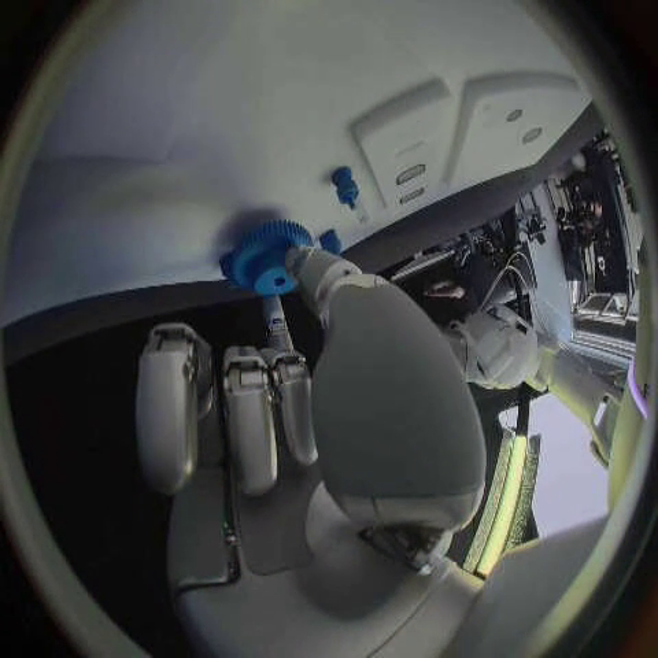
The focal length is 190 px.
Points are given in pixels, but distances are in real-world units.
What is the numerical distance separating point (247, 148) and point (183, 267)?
4.02 inches

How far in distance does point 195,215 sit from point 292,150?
6.1 cm

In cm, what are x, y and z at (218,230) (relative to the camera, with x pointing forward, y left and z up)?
(10.6, 7.0, 5.2)

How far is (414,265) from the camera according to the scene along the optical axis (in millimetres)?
1417

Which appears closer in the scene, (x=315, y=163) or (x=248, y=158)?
(x=248, y=158)

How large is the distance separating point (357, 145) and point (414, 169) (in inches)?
2.12

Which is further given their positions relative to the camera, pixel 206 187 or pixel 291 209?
pixel 291 209

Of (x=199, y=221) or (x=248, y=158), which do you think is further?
(x=199, y=221)

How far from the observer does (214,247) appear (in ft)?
0.396

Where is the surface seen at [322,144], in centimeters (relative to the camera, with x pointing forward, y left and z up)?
(7.6, 0.0, 7.4)

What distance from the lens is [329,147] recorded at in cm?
7.9

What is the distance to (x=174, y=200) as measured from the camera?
0.065 meters

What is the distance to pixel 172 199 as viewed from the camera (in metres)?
0.063

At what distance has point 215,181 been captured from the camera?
70 millimetres

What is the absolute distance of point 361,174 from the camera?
4.33 inches

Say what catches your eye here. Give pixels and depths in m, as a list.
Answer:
- small blue peg [340, 180]: 0.101 m

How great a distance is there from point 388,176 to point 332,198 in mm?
44

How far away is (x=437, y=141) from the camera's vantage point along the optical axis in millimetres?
81
